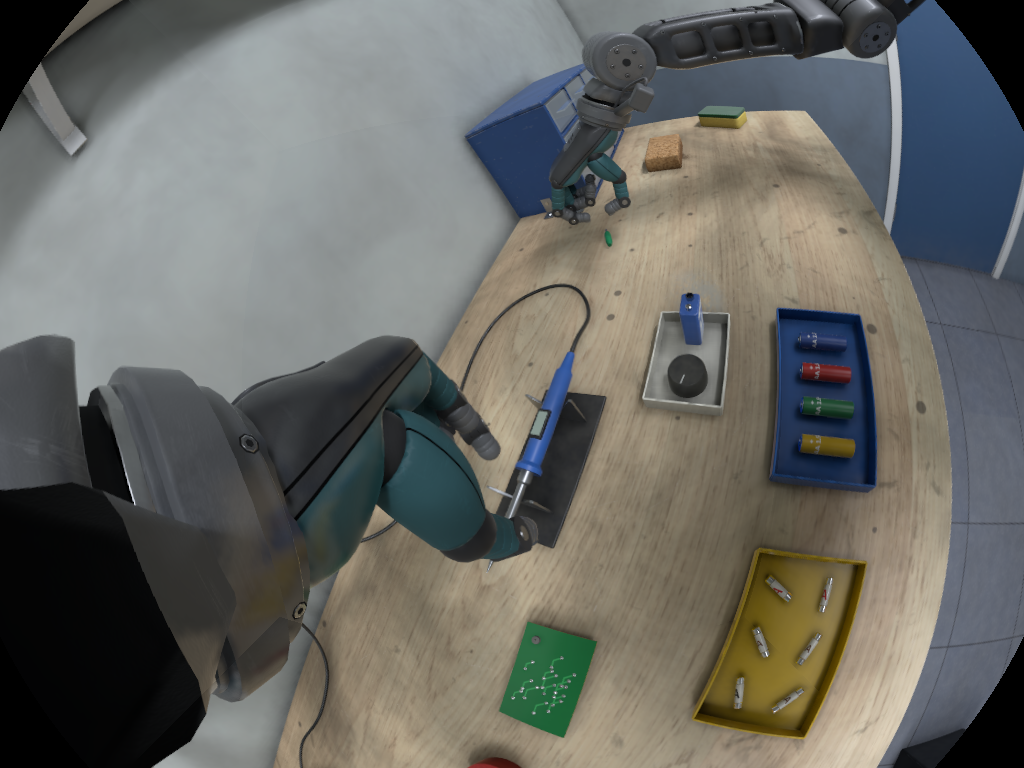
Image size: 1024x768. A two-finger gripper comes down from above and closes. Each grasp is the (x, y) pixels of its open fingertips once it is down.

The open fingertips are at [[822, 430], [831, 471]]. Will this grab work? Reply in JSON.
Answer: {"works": true}

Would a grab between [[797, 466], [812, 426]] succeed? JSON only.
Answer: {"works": true}

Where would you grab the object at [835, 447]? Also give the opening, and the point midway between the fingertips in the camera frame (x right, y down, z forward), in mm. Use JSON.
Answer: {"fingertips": [[822, 470], [825, 429]], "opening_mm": 34, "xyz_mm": [241, 51, 185]}

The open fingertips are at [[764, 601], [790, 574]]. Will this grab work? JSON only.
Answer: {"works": true}

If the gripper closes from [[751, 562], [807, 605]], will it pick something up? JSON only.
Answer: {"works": false, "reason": "blocked"}

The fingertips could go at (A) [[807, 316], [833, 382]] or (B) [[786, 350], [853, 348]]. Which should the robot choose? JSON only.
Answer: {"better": "B", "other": "blocked"}

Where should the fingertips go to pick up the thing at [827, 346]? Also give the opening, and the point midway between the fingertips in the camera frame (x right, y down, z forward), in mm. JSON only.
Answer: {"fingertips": [[784, 344], [854, 349]], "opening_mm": 75, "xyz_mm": [277, -33, 220]}

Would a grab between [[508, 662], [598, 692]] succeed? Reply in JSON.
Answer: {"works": true}

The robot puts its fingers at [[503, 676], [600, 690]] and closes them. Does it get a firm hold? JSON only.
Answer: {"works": true}

